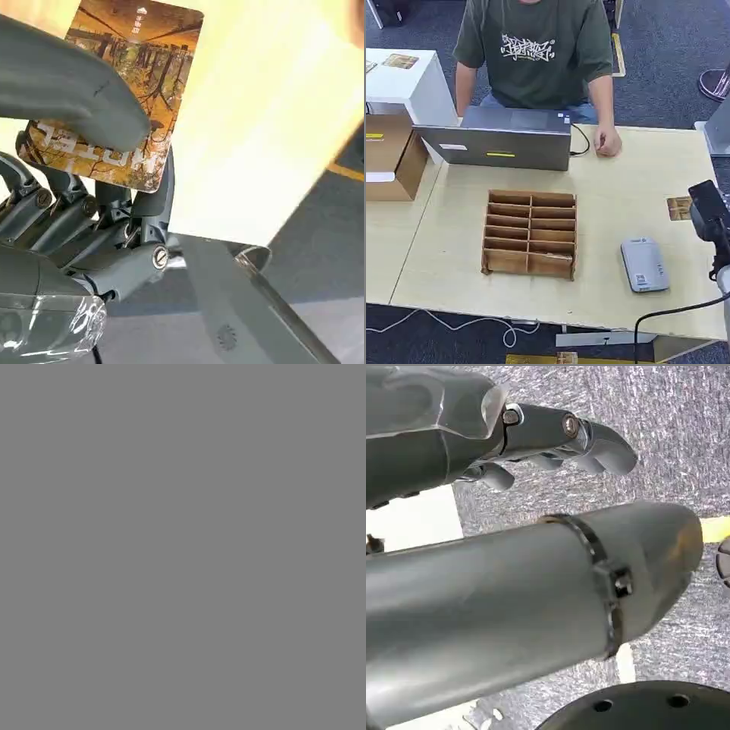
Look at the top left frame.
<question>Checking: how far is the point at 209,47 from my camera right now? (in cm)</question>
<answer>The distance between the lens and the point at 209,47 is 26.4 centimetres.</answer>
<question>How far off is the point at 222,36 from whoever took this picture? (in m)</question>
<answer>Seen from the camera, the point at 222,36 lies at a depth of 0.264 metres.</answer>
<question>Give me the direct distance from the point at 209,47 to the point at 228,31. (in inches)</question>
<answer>The point at 228,31 lies at a distance from the point at 209,47 of about 0.8 inches.</answer>
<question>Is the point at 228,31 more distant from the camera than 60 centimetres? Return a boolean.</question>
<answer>False</answer>
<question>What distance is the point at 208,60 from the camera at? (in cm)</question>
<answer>Measured from the camera, the point at 208,60 is 27.0 centimetres away.</answer>
